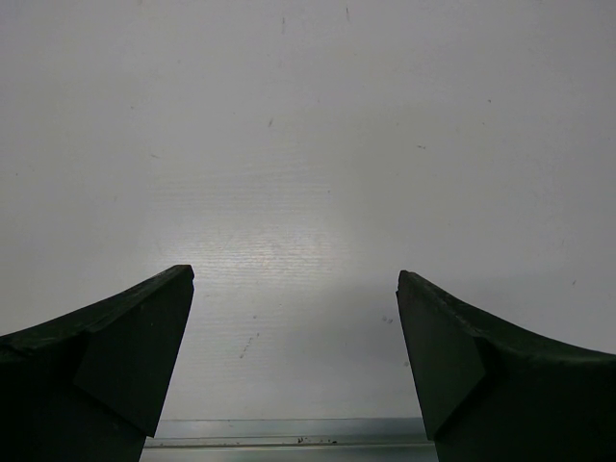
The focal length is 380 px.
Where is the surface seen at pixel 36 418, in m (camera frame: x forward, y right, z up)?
(0.066, -0.048, -0.033)

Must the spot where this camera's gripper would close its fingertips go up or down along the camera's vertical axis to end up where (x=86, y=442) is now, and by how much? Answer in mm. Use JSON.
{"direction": "down", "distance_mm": 29}

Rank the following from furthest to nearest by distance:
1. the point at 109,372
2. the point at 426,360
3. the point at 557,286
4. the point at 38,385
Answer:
the point at 557,286 → the point at 426,360 → the point at 109,372 → the point at 38,385

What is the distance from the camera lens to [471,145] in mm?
346

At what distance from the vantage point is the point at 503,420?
6.9 centimetres

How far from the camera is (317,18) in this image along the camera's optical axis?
372 mm

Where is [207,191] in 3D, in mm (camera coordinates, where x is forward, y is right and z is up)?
(358, -95, 41)

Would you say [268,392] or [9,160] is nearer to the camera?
[268,392]

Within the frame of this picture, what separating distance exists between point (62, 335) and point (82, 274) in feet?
1.056

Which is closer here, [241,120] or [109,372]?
[109,372]

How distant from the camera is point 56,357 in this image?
71 millimetres

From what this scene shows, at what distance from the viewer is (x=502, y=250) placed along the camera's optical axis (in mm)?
333

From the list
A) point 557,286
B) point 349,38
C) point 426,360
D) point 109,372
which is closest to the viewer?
point 109,372

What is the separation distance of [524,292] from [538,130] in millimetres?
148

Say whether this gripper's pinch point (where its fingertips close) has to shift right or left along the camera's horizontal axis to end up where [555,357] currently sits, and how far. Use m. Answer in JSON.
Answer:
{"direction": "right", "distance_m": 0.047}

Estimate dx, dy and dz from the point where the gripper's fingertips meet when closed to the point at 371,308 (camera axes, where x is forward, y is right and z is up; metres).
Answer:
(0.185, 0.062, -0.049)

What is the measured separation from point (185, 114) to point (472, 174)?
278 millimetres

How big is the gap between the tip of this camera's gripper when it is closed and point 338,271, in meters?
0.195

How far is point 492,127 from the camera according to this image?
1.137 feet

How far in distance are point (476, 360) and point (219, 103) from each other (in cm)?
34.9

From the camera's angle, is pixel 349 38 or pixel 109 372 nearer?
pixel 109 372

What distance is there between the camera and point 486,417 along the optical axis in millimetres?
75

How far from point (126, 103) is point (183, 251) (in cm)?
16.2

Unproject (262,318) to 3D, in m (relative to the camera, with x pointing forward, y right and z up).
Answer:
(0.340, -0.041, -0.075)

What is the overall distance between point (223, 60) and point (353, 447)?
14.96 inches

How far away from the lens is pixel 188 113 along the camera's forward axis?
368 mm

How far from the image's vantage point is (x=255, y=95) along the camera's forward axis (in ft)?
1.201
